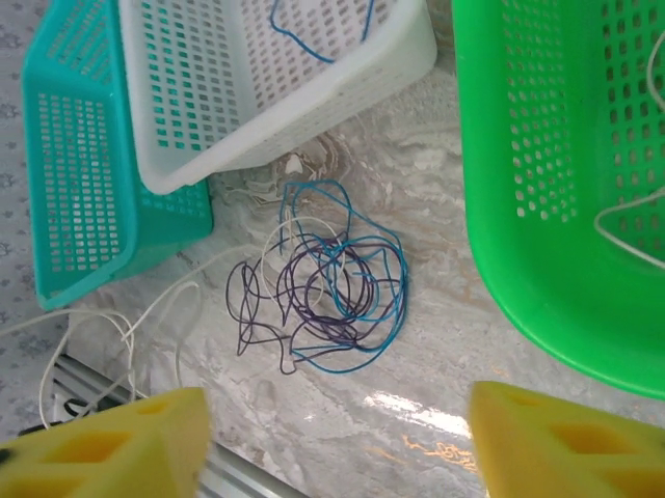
Prompt: Give the along-axis distance from the fingertip plane to the green basket at 564,123. Report lengths in mm.
Response: ~149 millimeters

Prompt: Forward gap along the gripper's axis between gripper tips and the white basket at 227,93? Report lengths in mm.
Response: ~348 millimeters

Prompt: My fingers vs the green basket at 564,123: how far apart, left to right? Report lengths in mm.
Response: 120 millimeters right

Prompt: Does the white basket at 227,93 lie left or right of the jaws?
Response: Left

